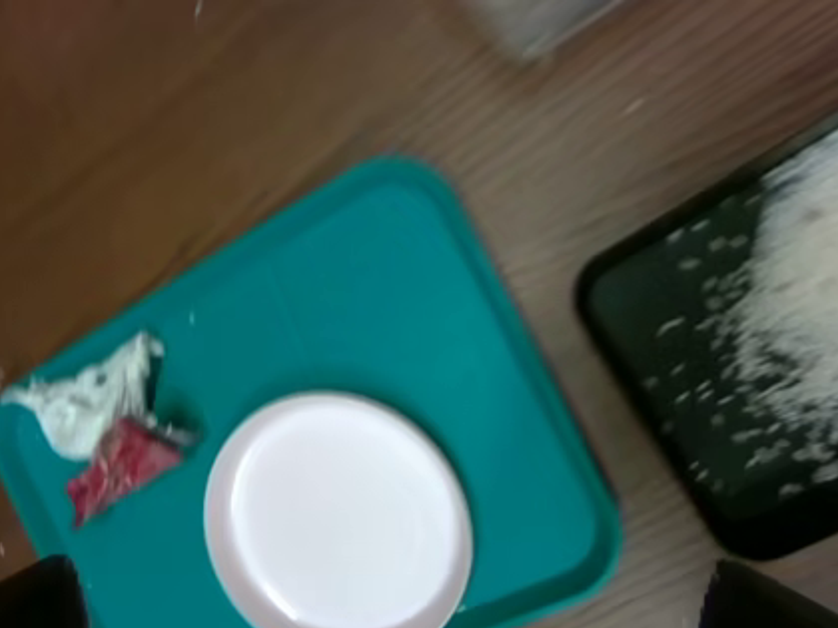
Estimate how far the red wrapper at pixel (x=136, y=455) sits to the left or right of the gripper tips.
18 cm to the left
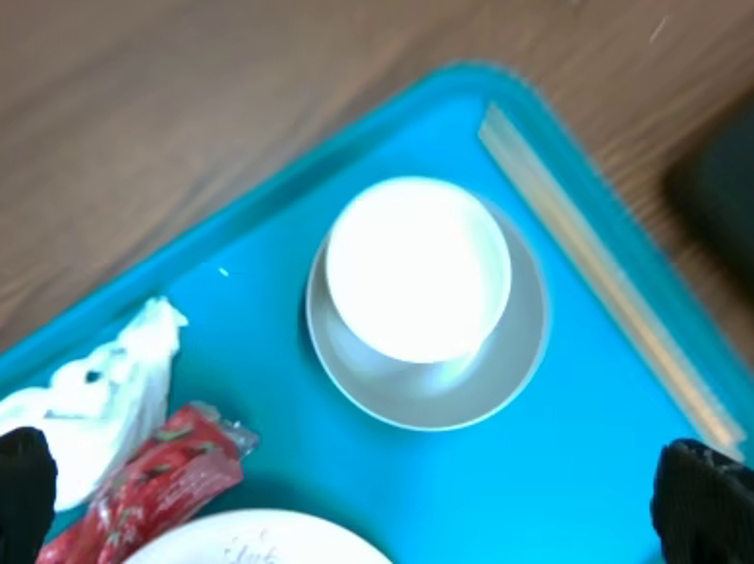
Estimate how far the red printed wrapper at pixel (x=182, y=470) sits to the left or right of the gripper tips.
8 cm to the left
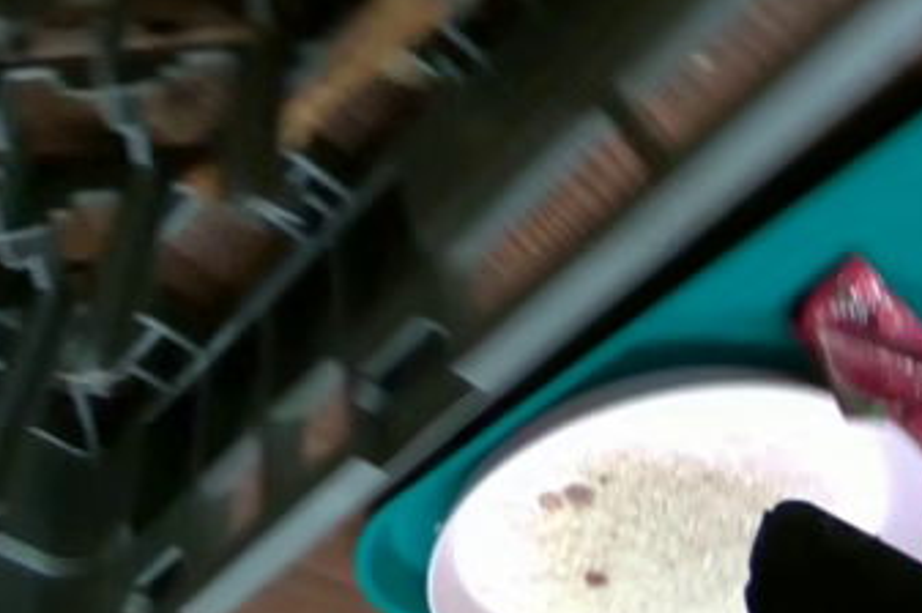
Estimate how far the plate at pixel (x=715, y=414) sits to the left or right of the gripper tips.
13 cm to the right
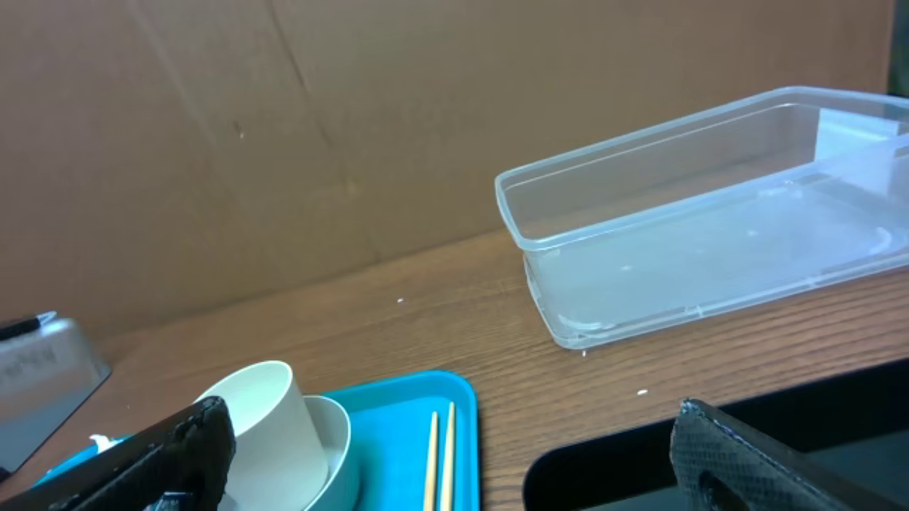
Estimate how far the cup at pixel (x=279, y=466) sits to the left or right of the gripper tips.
10 cm to the left
